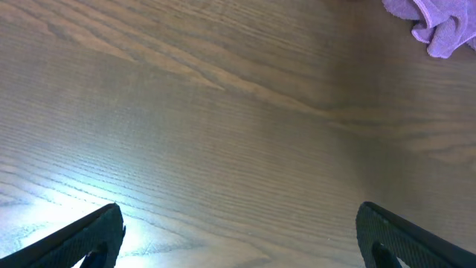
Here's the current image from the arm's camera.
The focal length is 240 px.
Going 20 inches along the direction the fingers point: short of the purple cloth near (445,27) still? (yes/no) no
Tell me the sideways distance I'd have to cover to line up with the purple cloth. In inches, please. right 10.5 inches
Wrist camera view: which way, up or down, to aim the gripper at the purple cloth? up
